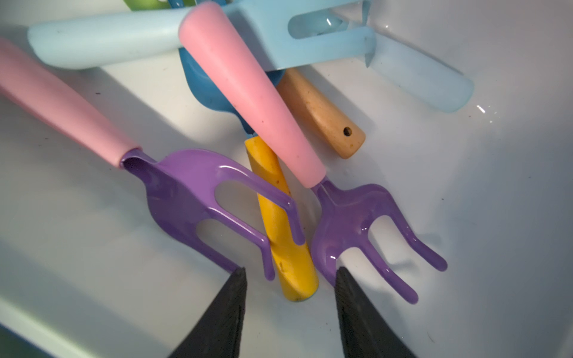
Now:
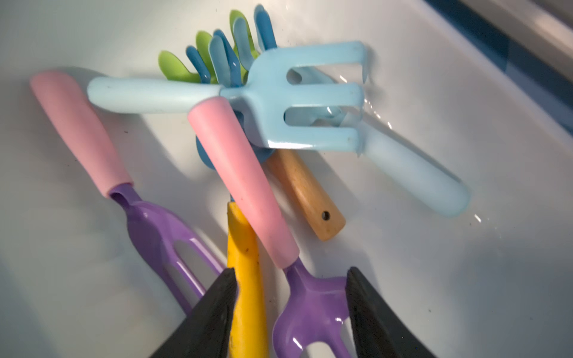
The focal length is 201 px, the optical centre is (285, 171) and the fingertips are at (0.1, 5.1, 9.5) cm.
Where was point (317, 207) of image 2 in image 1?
[337, 125]
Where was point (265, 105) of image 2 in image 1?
[265, 19]
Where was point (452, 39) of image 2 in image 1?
out of view
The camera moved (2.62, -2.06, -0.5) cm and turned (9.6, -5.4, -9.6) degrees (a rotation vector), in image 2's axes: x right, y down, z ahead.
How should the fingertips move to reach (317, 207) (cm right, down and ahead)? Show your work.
Same point in image 1: (337, 125)
Lens distortion: small
With the camera's turn undone = (337, 125) rotated by (-9.6, 5.4, 9.6) degrees = (361, 169)
Shift in x = 361 - 317 = 44 px
Pixels from centre = 361 - 285 = 76 px
Depth = (focal length × move right - pixels from centre × move ahead) / shift = (201 × 2.62 - 76 × (-0.5)) / 44 = (526.62 - (-38)) / 44 = 564.62 / 44 = 12.8 cm
Right of the camera ≈ 2.1 cm
Down from the camera ≈ 2.1 cm
From the fingertips = (right, down, depth) - fingertips = (2.1, 2.1, 12.8) - (0.1, 5.1, 9.5) = (2.0, -3.0, 3.3) cm
Is that point where the fingertips would close? no
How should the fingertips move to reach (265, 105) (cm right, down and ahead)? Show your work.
Same point in image 1: (265, 19)
Lens distortion: small
With the camera's turn undone = (265, 19) rotated by (-9.6, 5.4, 9.6) degrees = (305, 67)
Shift in x = 305 - 265 = 40 px
Pixels from centre = 305 - 285 = 20 px
Depth = (focal length × move right - pixels from centre × move ahead) / shift = (201 × 2.62 - 20 × (-0.5)) / 40 = (526.62 - (-10)) / 40 = 536.62 / 40 = 13.4 cm
Right of the camera ≈ -1.3 cm
Down from the camera ≈ -4.1 cm
From the fingertips = (right, down, depth) - fingertips = (-1.3, -4.1, 13.4) - (0.1, 5.1, 9.5) = (-1.4, -9.2, 3.9) cm
Is that point where the fingertips would close? no
